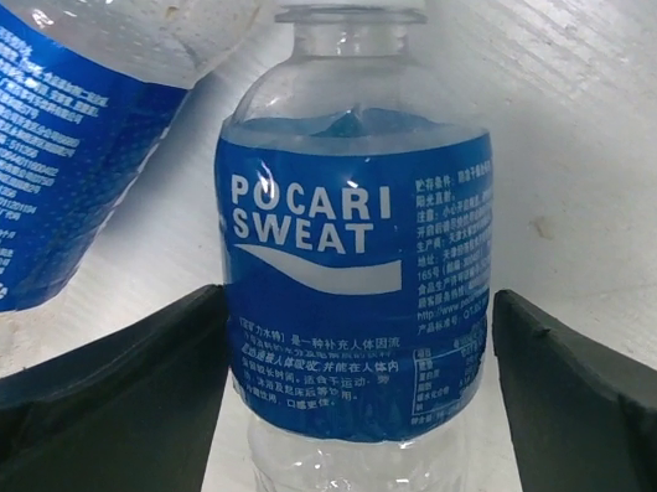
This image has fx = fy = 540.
Operator: If this photo were rotated 90 degrees counterclockwise, would the bottle at 72,29 end up nearer the bottom or top?
Robot: bottom
Operator: Were the photo reflected across its vertical midline, where would the bottle at 72,29 end up, left or right?
Robot: right
